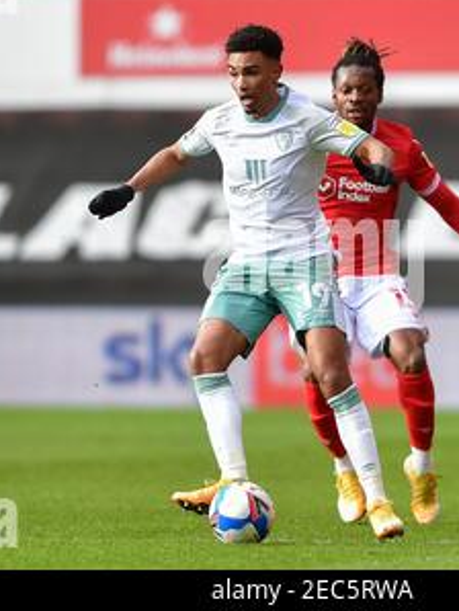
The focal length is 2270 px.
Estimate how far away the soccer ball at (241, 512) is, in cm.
841.4
